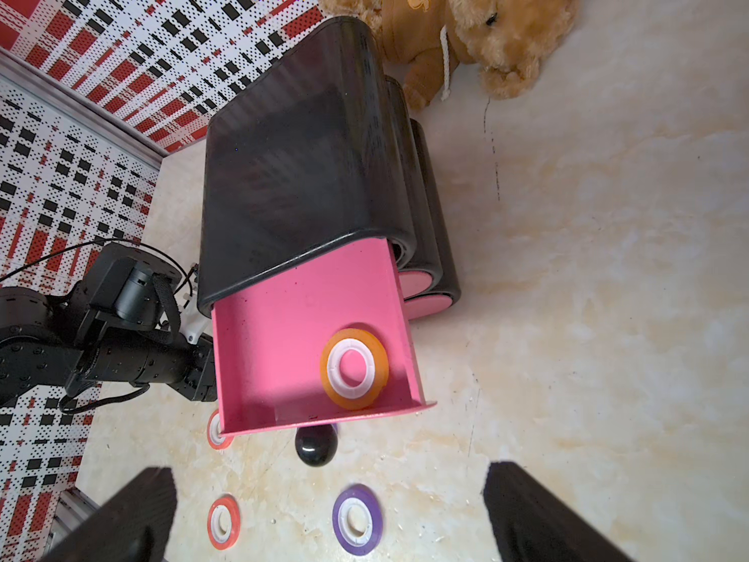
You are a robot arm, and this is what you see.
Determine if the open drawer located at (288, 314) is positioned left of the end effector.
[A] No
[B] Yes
[B] Yes
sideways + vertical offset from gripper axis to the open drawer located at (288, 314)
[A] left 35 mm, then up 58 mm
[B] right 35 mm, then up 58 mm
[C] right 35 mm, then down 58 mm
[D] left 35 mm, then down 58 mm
[D] left 35 mm, then down 58 mm
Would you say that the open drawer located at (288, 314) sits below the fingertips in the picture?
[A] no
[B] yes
[A] no
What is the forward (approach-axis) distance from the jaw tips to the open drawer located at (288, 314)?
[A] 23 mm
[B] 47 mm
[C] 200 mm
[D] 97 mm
[C] 200 mm
